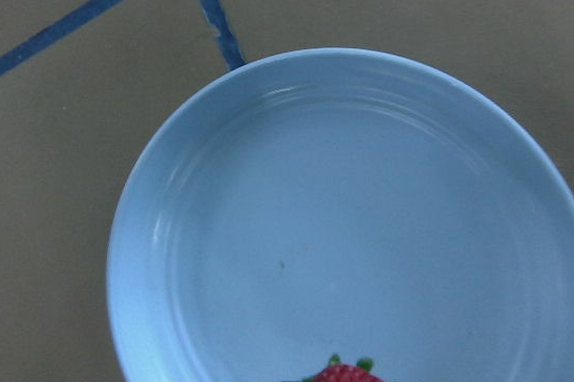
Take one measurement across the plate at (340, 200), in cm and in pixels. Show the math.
Actual size ≈ 13.1 cm
Edges: (356, 49), (356, 358)
Size in pixels = 358 − 49 = 309 px
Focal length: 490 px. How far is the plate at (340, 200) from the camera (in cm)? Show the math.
Depth = focal length × actual size ÷ size in pixels = 490 × 13.1 ÷ 309 = 20.8 cm
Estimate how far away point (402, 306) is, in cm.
20.6
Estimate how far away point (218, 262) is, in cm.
22.9
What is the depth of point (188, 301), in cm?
23.1
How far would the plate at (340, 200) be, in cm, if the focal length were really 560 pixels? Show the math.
Depth = focal length × actual size ÷ size in pixels = 560 × 13.1 ÷ 309 = 23.7 cm
